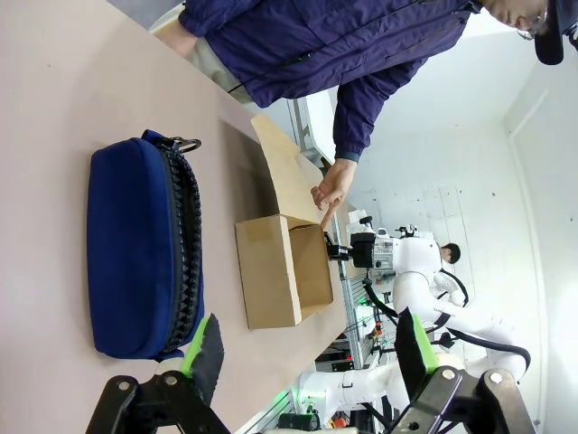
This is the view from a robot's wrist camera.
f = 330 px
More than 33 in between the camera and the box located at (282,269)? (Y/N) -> N
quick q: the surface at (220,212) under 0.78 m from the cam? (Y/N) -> Y
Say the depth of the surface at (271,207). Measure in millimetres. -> 723 mm
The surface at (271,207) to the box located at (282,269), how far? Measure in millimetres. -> 235 mm
